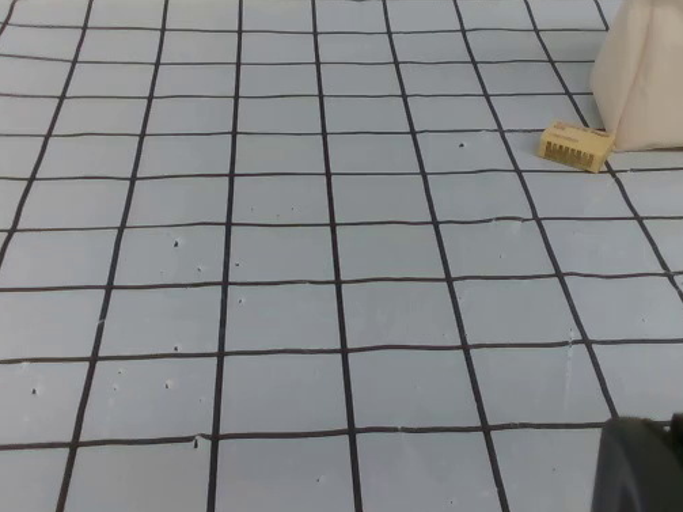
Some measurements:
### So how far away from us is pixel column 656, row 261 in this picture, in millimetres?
381 millimetres.

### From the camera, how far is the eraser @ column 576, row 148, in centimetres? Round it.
43 centimetres.

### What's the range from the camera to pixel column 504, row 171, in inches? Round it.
17 inches.

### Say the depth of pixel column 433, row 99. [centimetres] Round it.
49 centimetres.

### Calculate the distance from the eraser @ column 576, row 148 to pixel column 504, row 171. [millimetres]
40 millimetres.

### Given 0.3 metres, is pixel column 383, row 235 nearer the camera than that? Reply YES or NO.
NO.

